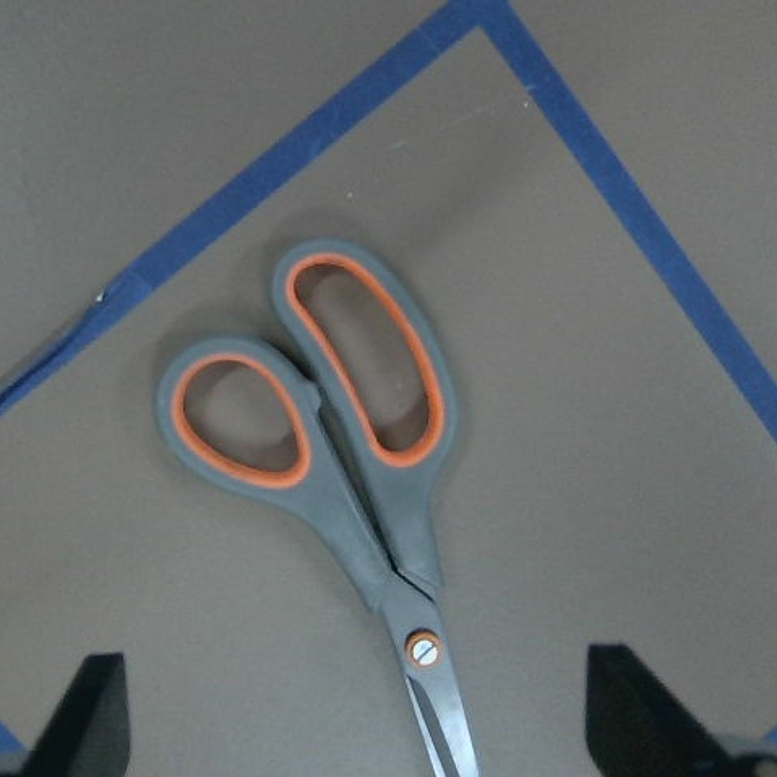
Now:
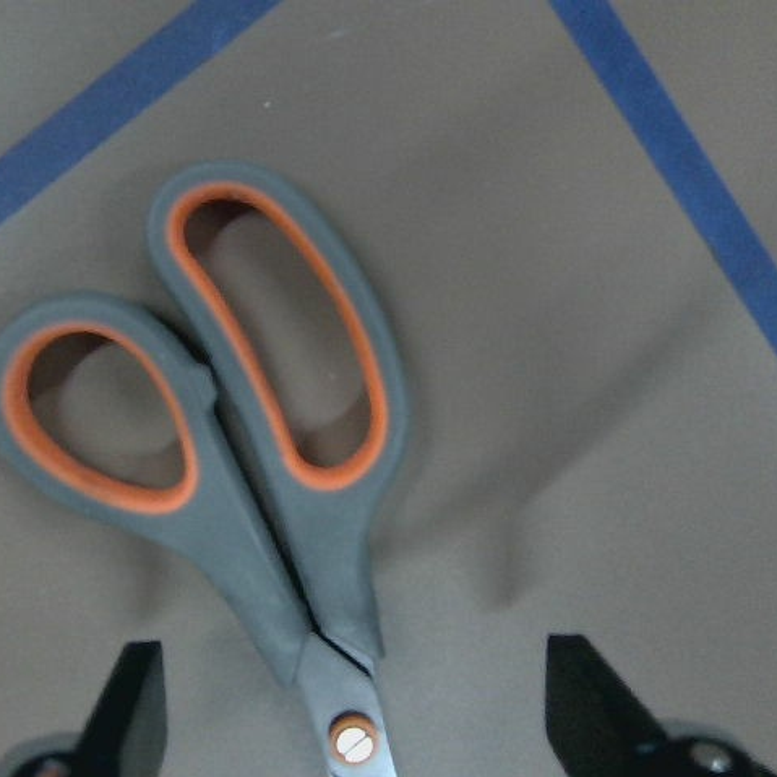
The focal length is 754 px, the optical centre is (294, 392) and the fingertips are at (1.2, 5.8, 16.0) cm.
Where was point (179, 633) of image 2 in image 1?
[295, 575]
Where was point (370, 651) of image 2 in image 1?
[434, 583]
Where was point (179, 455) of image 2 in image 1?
[294, 445]
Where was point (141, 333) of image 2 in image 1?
[270, 361]
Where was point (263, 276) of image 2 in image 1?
[350, 317]
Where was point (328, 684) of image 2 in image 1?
[404, 609]
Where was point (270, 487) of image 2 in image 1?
[360, 466]
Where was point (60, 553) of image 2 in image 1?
[208, 519]
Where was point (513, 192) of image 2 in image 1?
[527, 253]
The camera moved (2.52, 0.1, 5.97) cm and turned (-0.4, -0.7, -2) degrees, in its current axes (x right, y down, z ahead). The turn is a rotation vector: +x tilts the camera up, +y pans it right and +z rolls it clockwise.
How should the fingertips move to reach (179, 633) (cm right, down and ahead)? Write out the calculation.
Match in image 1: (295, 575)
Lens distortion: small
Without the rotation = (295, 575) rotated by (0.4, 0.7, 2) degrees = (298, 570)
Shift in x = 298 - 179 = 119 px
Pixels from centre = 298 - 294 = 4 px
Depth = (focal length * move right - pixels from centre * move ahead) / shift = (754 * 2.52 - 4 * 5.97) / 119 = (1900.08 - 23.88) / 119 = 1876.2 / 119 = 15.8 cm
Right of the camera = (x - centre x) * depth / focal length = (179 - 294) * 15.8 / 754 = -2.4 cm
Down from the camera = (y - centre y) * depth / focal length = (633 - 392) * 15.8 / 754 = 5.1 cm
Offset = (right, down, depth) - fingertips = (-2.4, 5.1, 15.8) - (1.2, 5.8, 16.0) = (-3.6, -0.7, -0.2) cm
Between the fingers? maybe
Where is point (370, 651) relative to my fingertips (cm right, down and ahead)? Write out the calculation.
Match in image 1: (434, 583)
Lens distortion: small
Without the rotation = (434, 583) rotated by (0.4, 0.7, 2) degrees = (437, 583)
Shift in y = 583 - 651 = -68 px
Pixels from centre = 583 - 392 = 191 px
Depth = (focal length * move down - pixels from centre * move ahead) / shift = (754 * 0.1 - 191 * 5.97) / (-68) = (75.4 - 1140.27) / (-68) = -1064.87 / (-68) = 15.7 cm
Right of the camera = (x - centre x) * depth / focal length = (370 - 294) * 15.7 / 754 = 1.6 cm
Down from the camera = (y - centre y) * depth / focal length = (651 - 392) * 15.7 / 754 = 5.4 cm
Offset = (right, down, depth) - fingertips = (1.6, 5.4, 15.7) - (1.2, 5.8, 16.0) = (0.4, -0.4, -0.3) cm
Between the fingers? yes
